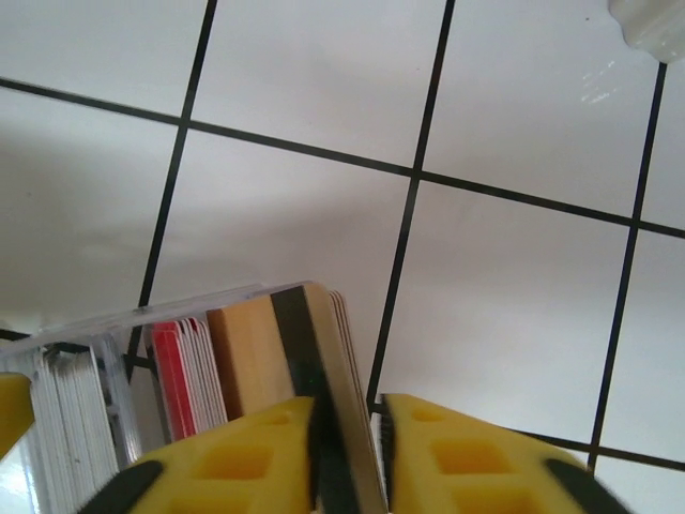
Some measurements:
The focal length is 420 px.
Q1. What's the distance from my viewpoint to point (x=221, y=56)? In cm, please. Leave out the unit.
A1. 17.7

Q2. Does the camera see the end card @ (x=304, y=343) at a greater distance than point (x=675, y=130)? Return a boolean.
A2. false

Q3. Which is further off, point (x=276, y=466) or point (x=130, y=149)?
A3. point (x=130, y=149)

Q4. Tell me which of point (x=200, y=377) and point (x=118, y=297) sits nearer to the lens.
A4. point (x=200, y=377)

Q5. Is point (x=518, y=490) more than 3 centimeters from where the picture was taken? Return a boolean.
A5. true

Q6. how far apart point (x=675, y=130) and the end card @ (x=304, y=343)
In cm, please. Leave out the unit.
A6. 19.6

